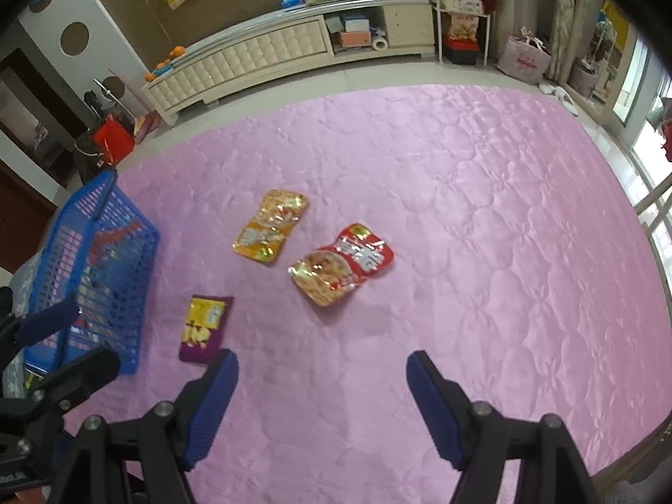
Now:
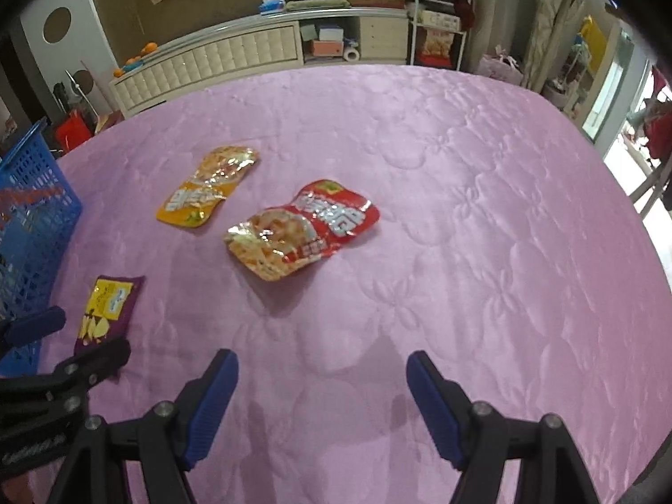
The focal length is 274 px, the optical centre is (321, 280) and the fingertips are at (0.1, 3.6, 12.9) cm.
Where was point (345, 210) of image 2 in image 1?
[370, 253]
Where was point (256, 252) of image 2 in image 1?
[312, 283]
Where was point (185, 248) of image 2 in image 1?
[261, 277]
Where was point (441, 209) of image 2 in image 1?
[441, 246]
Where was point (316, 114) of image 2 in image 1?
[350, 155]
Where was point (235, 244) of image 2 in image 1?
[298, 277]
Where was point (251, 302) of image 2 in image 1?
[311, 316]
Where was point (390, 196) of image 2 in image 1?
[405, 238]
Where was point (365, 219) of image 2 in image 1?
[384, 259]
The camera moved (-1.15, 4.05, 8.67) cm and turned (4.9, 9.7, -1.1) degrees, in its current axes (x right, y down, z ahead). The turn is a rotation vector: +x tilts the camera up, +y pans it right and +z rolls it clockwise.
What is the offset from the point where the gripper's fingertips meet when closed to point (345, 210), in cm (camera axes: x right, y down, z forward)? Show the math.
In image 1: (370, 253)
Lens distortion: small
Without the rotation = (370, 253) rotated by (-4.9, -9.7, 1.1) degrees = (323, 277)
Shift in y = 277 - 210 = 67 px
Pixels from centre = 277 - 280 = -3 px
Depth = (focal length * move down - pixels from centre * move ahead) / shift = (274 * 4.05 - (-3) * 8.67) / 67 = (1109.7 - (-26.01)) / 67 = 1135.71 / 67 = 17.0 cm
Right of the camera ≈ 1.5 cm
Down from the camera ≈ -4.5 cm
From the fingertips = (right, down, depth) - fingertips = (1.5, -4.5, 17.0) - (0.1, 3.6, 12.9) = (1.4, -8.1, 4.1) cm
Between the fingers? no
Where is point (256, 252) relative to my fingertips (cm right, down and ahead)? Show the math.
In image 1: (312, 283)
Lens distortion: small
Without the rotation = (312, 283) rotated by (-4.9, -9.7, 1.1) degrees = (264, 306)
Shift in y = 306 - 252 = 54 px
Pixels from centre = 306 - 280 = 26 px
Depth = (focal length * move down - pixels from centre * move ahead) / shift = (274 * 4.05 - 26 * 8.67) / 54 = (1109.7 - 225.42) / 54 = 884.28 / 54 = 16.4 cm
Right of the camera = (x - centre x) * depth / focal length = (256 - 321) * 16.4 / 274 = -3.9 cm
Down from the camera = (y - centre y) * depth / focal length = (252 - 280) * 16.4 / 274 = -1.7 cm
From the fingertips = (right, down, depth) - fingertips = (-3.9, -1.7, 16.4) - (0.1, 3.6, 12.9) = (-4.0, -5.3, 3.5) cm
Between the fingers? no
